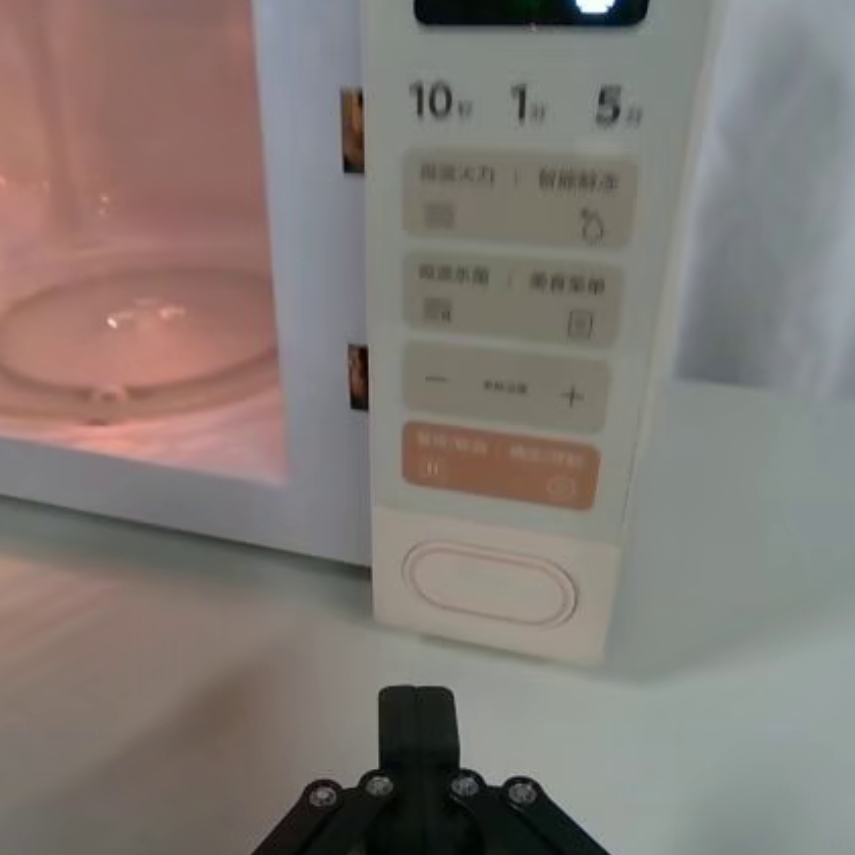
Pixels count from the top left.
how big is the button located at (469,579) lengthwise Approximately 5.8 cm.
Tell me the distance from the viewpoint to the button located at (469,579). The button located at (469,579) sits about 26.6 cm away.
